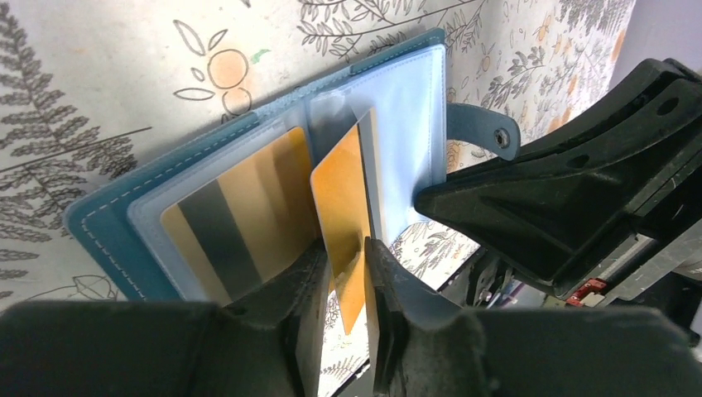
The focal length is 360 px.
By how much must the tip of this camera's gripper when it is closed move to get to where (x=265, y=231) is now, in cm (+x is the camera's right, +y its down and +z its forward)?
(-2.7, -0.9, -2.8)

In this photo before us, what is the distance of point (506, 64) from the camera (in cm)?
24.2

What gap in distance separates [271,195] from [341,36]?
2.56 inches

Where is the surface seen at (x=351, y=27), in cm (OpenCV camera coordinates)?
(0.0, -6.6, 13.3)

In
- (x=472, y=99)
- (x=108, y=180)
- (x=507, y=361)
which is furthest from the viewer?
(x=472, y=99)

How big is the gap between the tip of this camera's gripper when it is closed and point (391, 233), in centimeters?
4.9

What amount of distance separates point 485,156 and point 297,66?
0.19 metres

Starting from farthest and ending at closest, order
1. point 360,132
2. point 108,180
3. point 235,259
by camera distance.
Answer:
point 360,132
point 235,259
point 108,180

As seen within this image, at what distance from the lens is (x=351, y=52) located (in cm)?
13.8

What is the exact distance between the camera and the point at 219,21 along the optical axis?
0.10 metres

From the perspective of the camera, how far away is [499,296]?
15.37 inches

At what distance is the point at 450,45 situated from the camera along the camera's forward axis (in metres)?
0.19

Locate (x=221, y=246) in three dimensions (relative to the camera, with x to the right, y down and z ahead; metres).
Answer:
(-0.040, 0.013, 0.108)

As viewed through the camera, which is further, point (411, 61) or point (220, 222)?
point (411, 61)

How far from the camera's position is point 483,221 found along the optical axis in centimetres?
18.5

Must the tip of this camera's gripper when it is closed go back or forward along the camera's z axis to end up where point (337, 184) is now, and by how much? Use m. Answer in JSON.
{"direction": "back", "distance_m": 0.021}

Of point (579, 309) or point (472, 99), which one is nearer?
point (579, 309)

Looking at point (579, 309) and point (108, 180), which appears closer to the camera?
point (579, 309)

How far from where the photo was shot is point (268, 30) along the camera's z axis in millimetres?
110

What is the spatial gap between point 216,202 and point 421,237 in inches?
6.29

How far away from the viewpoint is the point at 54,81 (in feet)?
0.26

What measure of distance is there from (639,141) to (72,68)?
0.587 feet

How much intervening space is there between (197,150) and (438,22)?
132 millimetres

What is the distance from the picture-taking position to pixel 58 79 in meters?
0.08

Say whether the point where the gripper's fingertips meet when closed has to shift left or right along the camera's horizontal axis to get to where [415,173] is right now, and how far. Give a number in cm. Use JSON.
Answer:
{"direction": "right", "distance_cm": 3.4}

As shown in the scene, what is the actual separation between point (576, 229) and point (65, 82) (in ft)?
0.63

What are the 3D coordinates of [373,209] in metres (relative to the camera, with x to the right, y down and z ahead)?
(0.010, 0.003, 0.164)
